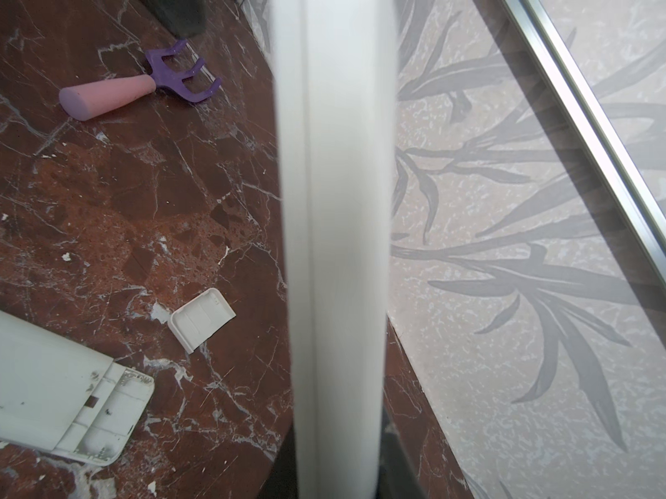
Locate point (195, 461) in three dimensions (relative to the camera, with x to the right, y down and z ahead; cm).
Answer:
(-10.9, 15.9, 22.6)

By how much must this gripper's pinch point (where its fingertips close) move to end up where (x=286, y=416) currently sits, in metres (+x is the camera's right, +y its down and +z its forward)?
(-0.050, 0.116, 0.206)

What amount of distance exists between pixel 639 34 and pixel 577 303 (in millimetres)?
340

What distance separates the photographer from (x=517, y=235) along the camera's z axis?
451 millimetres

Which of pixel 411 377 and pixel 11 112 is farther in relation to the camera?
pixel 411 377

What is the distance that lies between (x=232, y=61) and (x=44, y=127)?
0.343 m

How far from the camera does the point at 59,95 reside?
254 mm

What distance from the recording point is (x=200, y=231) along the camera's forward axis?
0.315 meters

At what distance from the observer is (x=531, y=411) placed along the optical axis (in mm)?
475

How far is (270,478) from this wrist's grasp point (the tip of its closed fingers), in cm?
3.4

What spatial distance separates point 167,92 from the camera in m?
0.363

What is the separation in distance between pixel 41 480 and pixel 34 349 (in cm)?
7.1

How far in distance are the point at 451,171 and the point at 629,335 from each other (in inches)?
13.39

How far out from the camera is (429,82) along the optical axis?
1.588 feet

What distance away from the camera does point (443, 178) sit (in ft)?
1.628

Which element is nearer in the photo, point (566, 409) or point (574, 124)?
point (574, 124)

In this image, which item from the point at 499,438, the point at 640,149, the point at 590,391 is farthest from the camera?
the point at 499,438

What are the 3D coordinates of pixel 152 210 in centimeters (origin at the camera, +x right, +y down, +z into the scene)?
(-18.0, -3.7, 28.5)

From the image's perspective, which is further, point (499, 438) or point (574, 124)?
point (499, 438)

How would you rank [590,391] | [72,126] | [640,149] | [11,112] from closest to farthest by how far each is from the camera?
[11,112], [72,126], [640,149], [590,391]

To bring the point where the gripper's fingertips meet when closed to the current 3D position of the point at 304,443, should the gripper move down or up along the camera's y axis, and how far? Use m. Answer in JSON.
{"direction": "up", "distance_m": 0.018}

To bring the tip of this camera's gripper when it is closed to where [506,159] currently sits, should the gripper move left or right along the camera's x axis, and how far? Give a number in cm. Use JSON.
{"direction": "right", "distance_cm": 27.5}

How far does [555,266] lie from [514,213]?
9.7cm

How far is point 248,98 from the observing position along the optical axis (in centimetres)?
49.3

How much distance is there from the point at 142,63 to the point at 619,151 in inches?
23.73

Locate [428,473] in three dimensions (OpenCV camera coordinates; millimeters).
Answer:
(150, 330, 436)

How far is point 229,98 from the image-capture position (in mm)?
452
